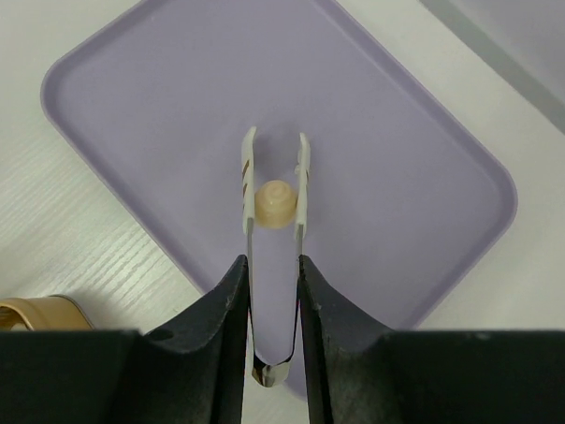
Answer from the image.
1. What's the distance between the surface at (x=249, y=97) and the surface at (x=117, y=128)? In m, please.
0.099 meters
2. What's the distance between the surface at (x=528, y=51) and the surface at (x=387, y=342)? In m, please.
0.357 meters
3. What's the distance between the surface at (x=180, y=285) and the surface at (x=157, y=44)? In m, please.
0.182 meters
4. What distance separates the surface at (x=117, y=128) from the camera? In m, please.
0.263 meters
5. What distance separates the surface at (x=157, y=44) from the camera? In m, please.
0.277 meters
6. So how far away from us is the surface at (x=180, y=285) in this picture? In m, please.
0.250 meters
